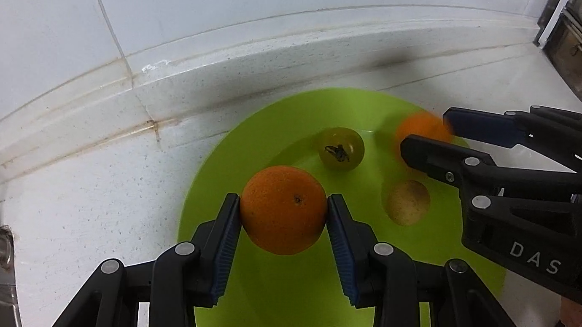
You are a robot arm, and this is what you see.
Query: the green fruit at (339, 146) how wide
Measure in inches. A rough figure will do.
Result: 1
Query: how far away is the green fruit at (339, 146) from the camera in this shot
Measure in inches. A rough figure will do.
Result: 6
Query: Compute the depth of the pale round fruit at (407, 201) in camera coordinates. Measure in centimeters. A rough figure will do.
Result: 14
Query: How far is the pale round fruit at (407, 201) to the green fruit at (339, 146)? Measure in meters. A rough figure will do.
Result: 0.05
